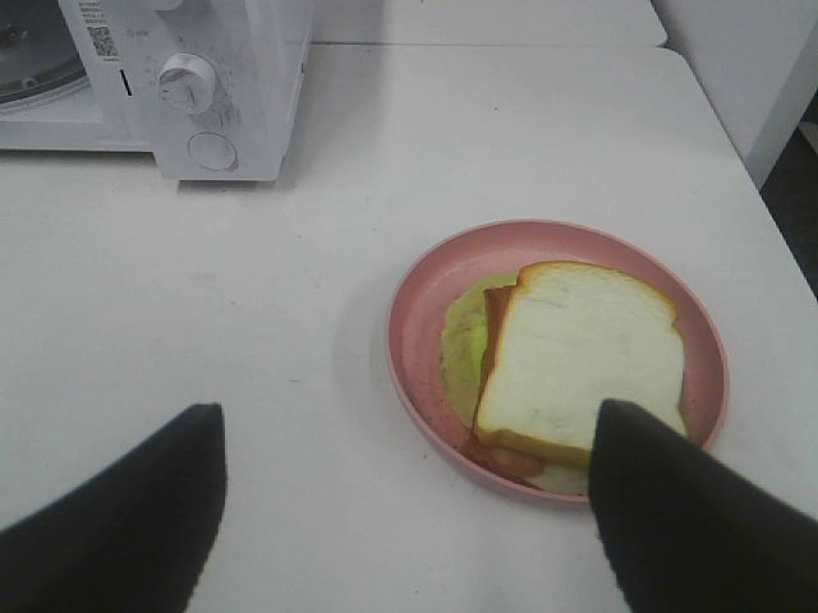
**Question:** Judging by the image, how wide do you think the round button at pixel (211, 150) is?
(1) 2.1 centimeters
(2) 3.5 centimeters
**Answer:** 2

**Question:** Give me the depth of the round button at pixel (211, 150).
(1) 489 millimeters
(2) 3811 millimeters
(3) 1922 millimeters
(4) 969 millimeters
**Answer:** 1

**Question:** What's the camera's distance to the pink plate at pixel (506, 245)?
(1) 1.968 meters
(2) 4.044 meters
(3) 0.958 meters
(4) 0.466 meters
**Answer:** 4

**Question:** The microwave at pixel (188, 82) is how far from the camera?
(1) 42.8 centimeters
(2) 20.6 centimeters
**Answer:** 1

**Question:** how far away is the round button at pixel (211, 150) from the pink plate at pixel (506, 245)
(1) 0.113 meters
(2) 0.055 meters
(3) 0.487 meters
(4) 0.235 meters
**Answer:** 4

